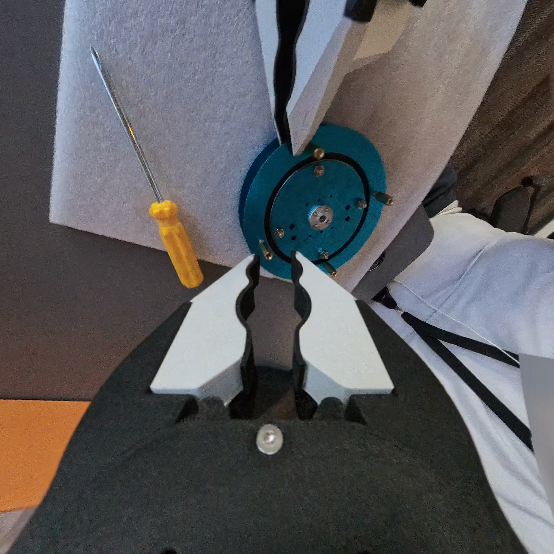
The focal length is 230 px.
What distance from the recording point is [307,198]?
0.167 metres

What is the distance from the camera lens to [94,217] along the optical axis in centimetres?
14.8

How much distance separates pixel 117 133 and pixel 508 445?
0.484 m

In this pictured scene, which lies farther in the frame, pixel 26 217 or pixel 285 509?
pixel 26 217

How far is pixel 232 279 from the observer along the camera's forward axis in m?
0.108

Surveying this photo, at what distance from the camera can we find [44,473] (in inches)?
7.48

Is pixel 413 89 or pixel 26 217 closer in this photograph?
pixel 26 217

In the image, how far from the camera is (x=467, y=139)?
1083 mm

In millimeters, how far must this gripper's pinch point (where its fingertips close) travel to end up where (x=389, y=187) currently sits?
136

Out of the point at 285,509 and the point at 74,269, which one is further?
the point at 74,269

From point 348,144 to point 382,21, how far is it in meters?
0.059

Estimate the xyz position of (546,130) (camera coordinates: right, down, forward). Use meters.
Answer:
(1.401, -0.760, 1.206)

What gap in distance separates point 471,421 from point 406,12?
419mm

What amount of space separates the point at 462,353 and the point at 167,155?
417 millimetres

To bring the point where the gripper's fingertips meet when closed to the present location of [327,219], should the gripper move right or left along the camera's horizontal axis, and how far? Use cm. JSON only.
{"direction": "right", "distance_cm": 3.9}

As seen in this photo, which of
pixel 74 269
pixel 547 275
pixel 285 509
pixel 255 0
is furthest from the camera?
pixel 547 275

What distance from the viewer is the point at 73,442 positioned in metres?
0.054

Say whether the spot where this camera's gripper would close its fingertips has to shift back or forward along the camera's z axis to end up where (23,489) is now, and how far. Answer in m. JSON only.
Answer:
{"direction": "forward", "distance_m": 0.025}

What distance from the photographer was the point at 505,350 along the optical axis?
0.289m

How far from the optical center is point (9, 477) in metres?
0.178

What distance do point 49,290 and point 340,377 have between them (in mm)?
207

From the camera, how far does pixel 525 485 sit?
26.2 cm

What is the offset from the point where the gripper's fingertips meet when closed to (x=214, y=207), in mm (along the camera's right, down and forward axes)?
(-45, -36, 16)

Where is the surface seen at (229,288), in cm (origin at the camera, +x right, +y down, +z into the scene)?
(-2.1, 0.5, 10.3)

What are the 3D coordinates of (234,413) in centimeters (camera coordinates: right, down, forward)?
(-5.9, 18.9, 32.3)

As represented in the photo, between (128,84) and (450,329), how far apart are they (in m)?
0.428

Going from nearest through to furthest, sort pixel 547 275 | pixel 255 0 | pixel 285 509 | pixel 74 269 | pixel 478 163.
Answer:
pixel 285 509, pixel 255 0, pixel 74 269, pixel 547 275, pixel 478 163
